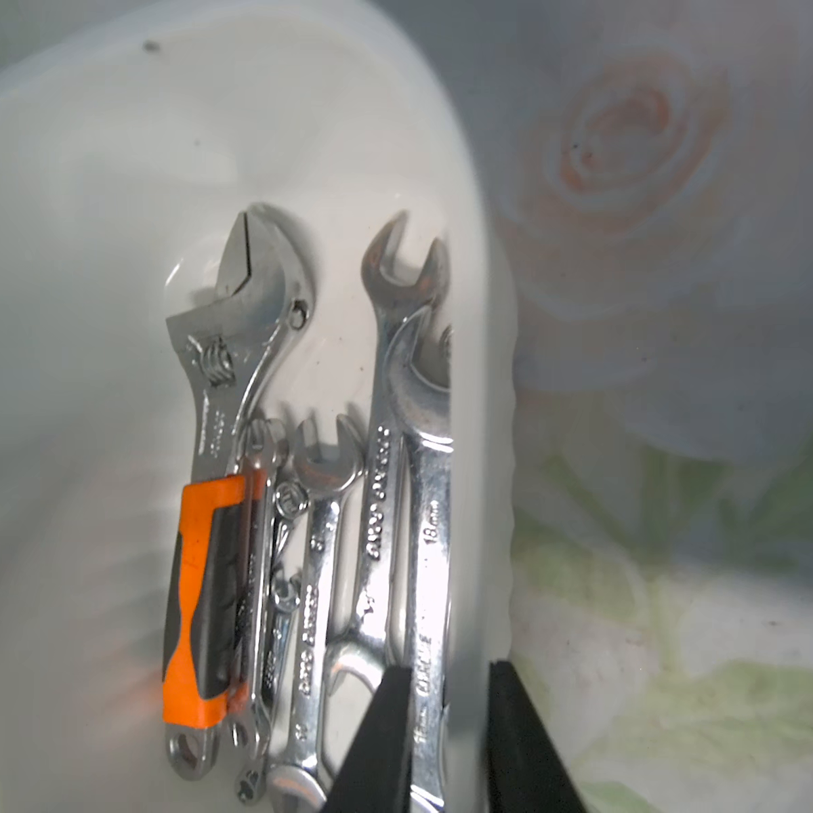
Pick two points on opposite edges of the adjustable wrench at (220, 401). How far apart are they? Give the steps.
Actual size ≈ 16.7 cm
Edges: (162, 677), (261, 210)
Size in the image = √((261 − 162)² + (677 − 210)²) = 477 px
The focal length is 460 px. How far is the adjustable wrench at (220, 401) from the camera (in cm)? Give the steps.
Distance from the camera = focal length × actual size ÷ size in the image = 460 × 16.7 ÷ 477 = 16.1 cm
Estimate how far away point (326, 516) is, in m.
0.157
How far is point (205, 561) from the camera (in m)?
0.167
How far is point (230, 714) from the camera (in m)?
0.181
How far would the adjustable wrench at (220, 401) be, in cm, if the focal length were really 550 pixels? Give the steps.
Distance from the camera = focal length × actual size ÷ size in the image = 550 × 16.7 ÷ 477 = 19.3 cm
